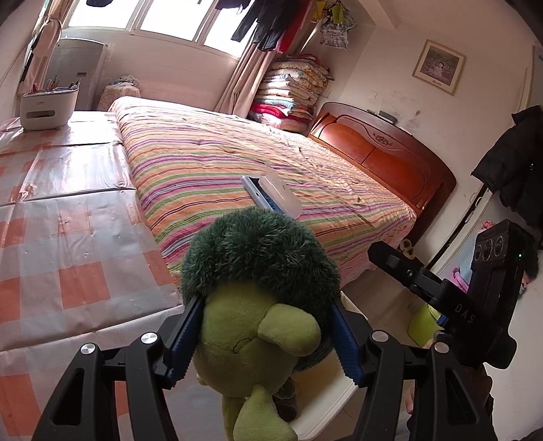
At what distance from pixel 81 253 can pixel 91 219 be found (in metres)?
0.066

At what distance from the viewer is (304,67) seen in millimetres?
2133

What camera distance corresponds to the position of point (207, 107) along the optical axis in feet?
8.247

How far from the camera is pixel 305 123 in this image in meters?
2.530

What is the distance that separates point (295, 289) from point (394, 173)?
213.0cm

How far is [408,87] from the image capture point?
5.562 ft

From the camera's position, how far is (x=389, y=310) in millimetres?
1232

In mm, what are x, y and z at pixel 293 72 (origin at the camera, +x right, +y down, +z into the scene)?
(268, -1749, 2212)

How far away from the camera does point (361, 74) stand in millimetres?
2025

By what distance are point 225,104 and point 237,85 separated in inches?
11.36

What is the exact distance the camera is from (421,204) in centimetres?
165.2

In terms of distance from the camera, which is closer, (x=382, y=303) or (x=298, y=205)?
(x=298, y=205)

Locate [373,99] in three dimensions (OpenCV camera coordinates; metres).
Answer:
(1.099, -1.322, 2.000)

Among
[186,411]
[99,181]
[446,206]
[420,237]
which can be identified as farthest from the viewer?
[420,237]

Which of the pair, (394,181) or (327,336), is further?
(394,181)

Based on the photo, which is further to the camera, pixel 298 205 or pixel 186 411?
pixel 298 205

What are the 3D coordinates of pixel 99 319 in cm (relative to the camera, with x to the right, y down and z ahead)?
(-15.9, 8.9, 14.7)

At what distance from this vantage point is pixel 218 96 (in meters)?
2.493

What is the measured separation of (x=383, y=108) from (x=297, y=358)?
2517 mm

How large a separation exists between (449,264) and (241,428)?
1.469 meters

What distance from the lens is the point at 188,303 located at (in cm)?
10.1

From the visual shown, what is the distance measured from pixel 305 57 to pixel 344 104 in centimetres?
78.3

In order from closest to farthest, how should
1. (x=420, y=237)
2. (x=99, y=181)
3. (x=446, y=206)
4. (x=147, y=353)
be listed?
(x=147, y=353) → (x=99, y=181) → (x=446, y=206) → (x=420, y=237)
